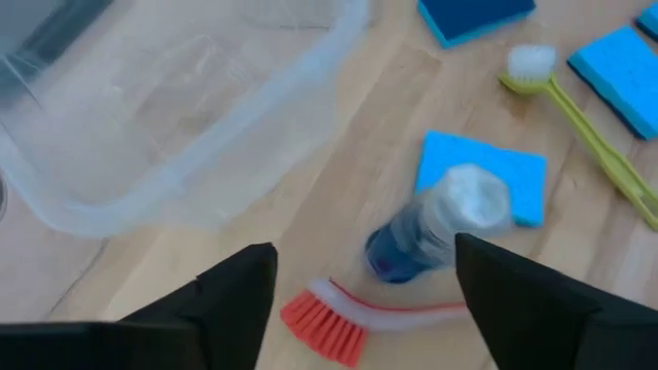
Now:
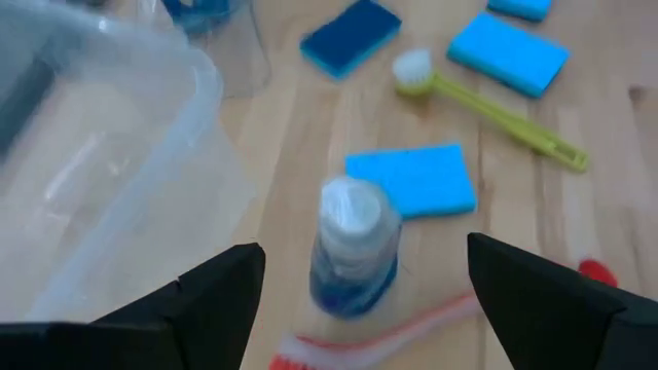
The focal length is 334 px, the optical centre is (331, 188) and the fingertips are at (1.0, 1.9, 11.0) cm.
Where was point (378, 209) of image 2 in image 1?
[504, 212]
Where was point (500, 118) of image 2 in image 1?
[595, 146]
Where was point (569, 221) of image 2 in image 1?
[622, 273]
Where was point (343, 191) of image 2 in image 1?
[473, 181]
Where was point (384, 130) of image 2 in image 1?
[474, 116]
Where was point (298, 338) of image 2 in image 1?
[329, 280]
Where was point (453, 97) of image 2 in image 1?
[559, 108]
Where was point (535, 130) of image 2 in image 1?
[628, 171]
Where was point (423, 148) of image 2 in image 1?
[506, 149]
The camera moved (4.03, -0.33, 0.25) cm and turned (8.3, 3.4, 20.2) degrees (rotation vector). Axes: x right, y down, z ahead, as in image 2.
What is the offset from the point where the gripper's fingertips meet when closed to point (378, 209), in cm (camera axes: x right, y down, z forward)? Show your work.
Same point in image 1: (504, 212)
Lens distortion: small
Corrected for the turn = (504, 212) rotated by (-8.3, -3.4, -20.2) degrees = (487, 202)
Disparity in x = 487 - 378 = 109 px
Pixels from centre = 487 - 331 = 156 px
Depth = (focal length * move right - pixels from centre * move ahead) / disparity = (334 * 4.03 - 156 * 0.25) / 109 = (1346.02 - 39) / 109 = 1307.02 / 109 = 12.0 cm
Right of the camera = (x - centre x) * depth / focal length = (378 - 331) * 12.0 / 334 = 1.7 cm
Down from the camera = (y - centre y) * depth / focal length = (209 - 188) * 12.0 / 334 = 0.8 cm
From the fingertips = (right, down, depth) - fingertips = (1.7, 0.8, 12.0) - (1.0, 1.9, 11.0) = (0.7, -1.1, 1.0) cm
Between the fingers? maybe
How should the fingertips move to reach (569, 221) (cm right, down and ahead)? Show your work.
Same point in image 1: (622, 273)
Lens distortion: small
Corrected for the turn = (622, 273) rotated by (-8.3, -3.4, -20.2) degrees = (615, 218)
Disparity in x = 615 - 569 = 46 px
Pixels from centre = 615 - 331 = 284 px
Depth = (focal length * move right - pixels from centre * move ahead) / disparity = (334 * 4.03 - 284 * 0.25) / 46 = (1346.02 - 71) / 46 = 1275.02 / 46 = 27.7 cm
Right of the camera ≈ 19.9 cm
Down from the camera ≈ 2.8 cm
From the fingertips = (right, down, depth) - fingertips = (19.9, 2.8, 27.7) - (1.0, 1.9, 11.0) = (18.9, 0.9, 16.7) cm
Between the fingers? no
